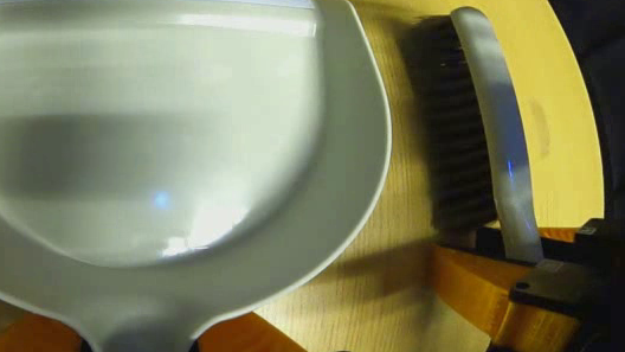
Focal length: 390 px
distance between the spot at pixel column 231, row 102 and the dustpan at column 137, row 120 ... 40 mm
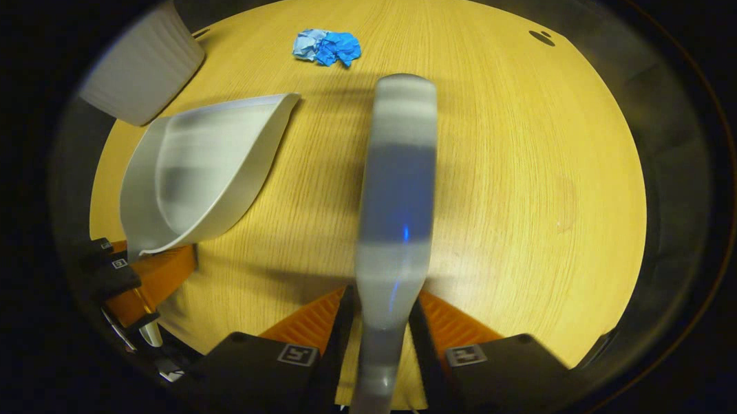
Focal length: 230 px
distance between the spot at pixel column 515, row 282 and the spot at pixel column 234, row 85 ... 335 mm
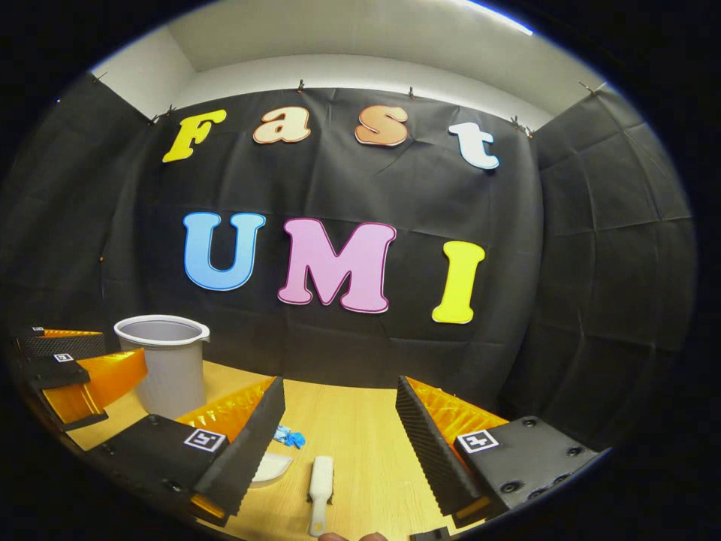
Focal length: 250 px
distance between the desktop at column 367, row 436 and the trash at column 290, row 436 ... 172 mm
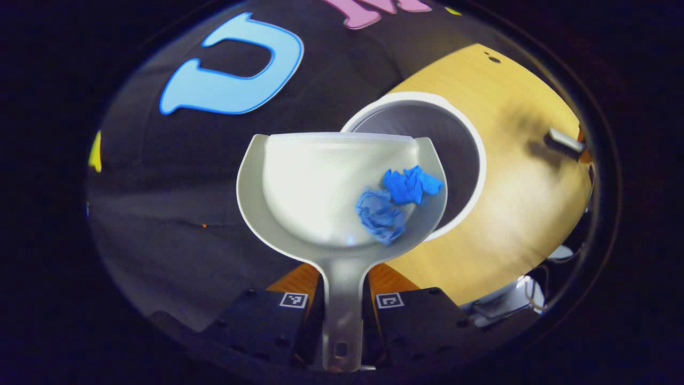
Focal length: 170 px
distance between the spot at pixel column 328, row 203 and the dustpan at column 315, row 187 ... 20 mm
